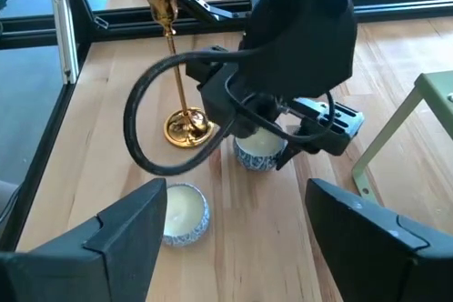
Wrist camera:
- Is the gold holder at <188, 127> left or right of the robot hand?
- From what I can see, left.
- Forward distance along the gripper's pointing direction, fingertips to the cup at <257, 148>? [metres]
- Something like 0.215 metres.
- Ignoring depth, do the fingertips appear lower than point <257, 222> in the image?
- No.
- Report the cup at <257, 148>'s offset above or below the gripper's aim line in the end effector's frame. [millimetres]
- The gripper's vertical error to the cup at <257, 148>, expressed in its own frame, is 73 millimetres down.
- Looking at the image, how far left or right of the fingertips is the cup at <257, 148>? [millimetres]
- Probably 38 millimetres to the right.
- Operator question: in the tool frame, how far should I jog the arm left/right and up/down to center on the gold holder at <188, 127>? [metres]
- The gripper should go 0.045 metres to the left and 0.066 metres down.
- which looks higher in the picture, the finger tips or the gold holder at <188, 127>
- The gold holder at <188, 127> is higher in the picture.
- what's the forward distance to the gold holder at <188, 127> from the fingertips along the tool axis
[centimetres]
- About 27.2 centimetres along the axis.
